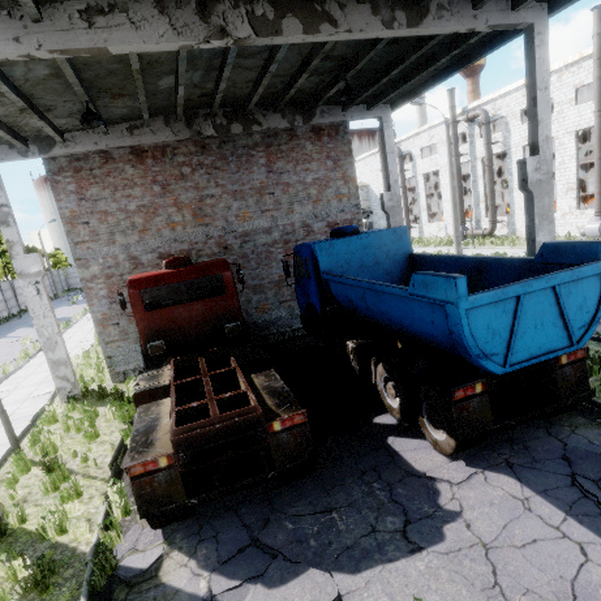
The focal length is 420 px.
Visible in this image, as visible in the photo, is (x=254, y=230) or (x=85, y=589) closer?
(x=85, y=589)

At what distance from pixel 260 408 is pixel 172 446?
1392mm

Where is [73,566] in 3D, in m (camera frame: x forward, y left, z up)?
(6.17, 3.43, -4.03)

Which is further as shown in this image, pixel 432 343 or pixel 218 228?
pixel 218 228

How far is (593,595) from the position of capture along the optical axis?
4220 mm

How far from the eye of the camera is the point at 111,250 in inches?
572

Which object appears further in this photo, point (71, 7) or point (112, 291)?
point (112, 291)

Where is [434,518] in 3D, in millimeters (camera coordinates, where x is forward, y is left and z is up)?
(5737, -1921, -3122)

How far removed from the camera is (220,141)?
15107 mm

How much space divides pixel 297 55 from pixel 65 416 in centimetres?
1168

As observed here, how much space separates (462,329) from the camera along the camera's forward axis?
5.82 m

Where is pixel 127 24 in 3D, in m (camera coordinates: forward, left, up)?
(7.09, 2.79, 4.43)

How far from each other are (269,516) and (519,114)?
35.1 m

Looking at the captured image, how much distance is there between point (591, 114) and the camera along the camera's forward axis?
1046 inches

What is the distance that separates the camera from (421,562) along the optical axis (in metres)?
5.04

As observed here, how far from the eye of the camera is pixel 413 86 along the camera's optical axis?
14.3 metres

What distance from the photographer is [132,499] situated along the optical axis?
7.60 metres

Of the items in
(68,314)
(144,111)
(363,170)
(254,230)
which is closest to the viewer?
(144,111)

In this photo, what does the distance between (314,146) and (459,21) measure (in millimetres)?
7820

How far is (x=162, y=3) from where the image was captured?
720cm

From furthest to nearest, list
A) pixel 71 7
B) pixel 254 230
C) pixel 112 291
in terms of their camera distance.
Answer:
1. pixel 254 230
2. pixel 112 291
3. pixel 71 7

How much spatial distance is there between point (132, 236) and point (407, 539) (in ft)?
42.3

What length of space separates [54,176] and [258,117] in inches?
271
